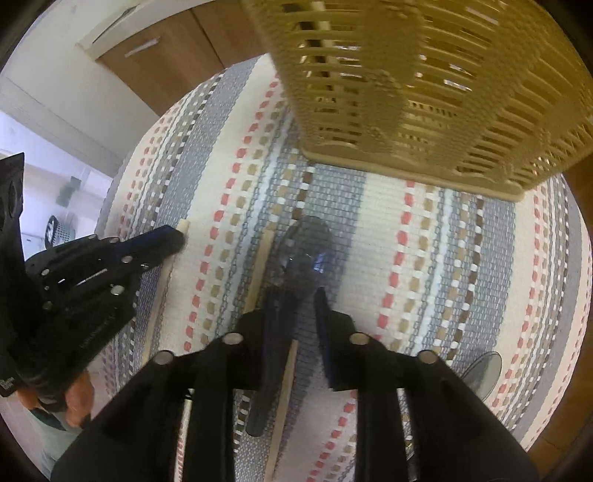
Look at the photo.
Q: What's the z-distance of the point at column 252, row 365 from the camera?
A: 7.5 cm
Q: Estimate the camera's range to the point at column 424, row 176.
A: 12.9 cm
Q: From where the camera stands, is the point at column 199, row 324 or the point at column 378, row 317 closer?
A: The point at column 378, row 317
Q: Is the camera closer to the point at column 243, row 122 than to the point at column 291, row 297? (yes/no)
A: No
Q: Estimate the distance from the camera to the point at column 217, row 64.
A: 32.9 cm
